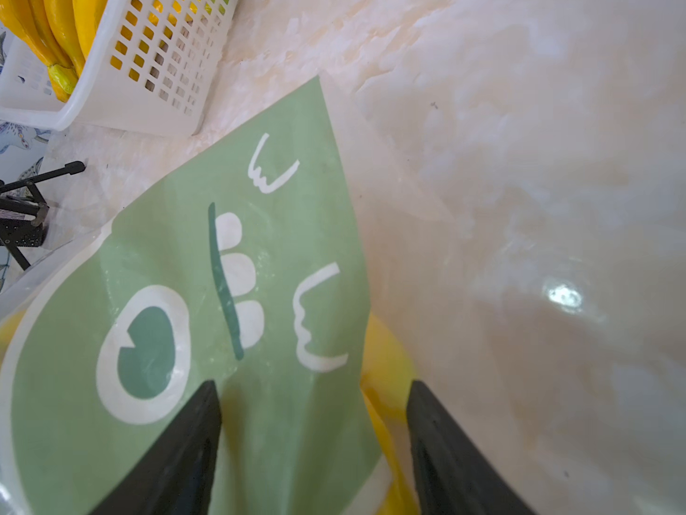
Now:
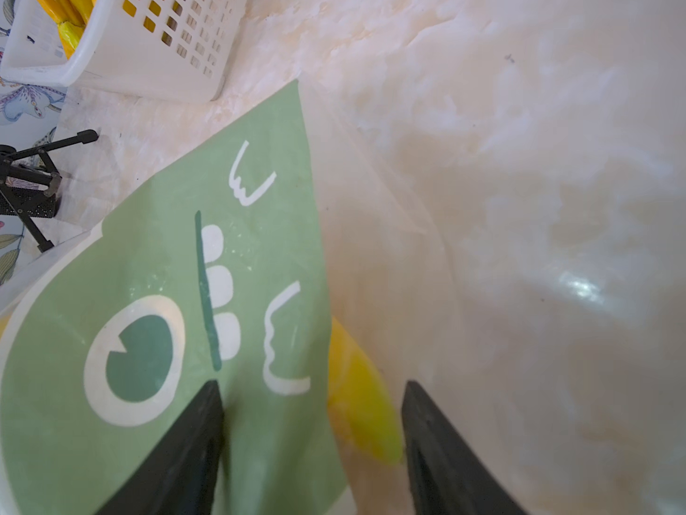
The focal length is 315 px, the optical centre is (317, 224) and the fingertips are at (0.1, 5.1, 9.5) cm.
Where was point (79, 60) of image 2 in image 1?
[76, 102]
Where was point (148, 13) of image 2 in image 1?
[138, 51]
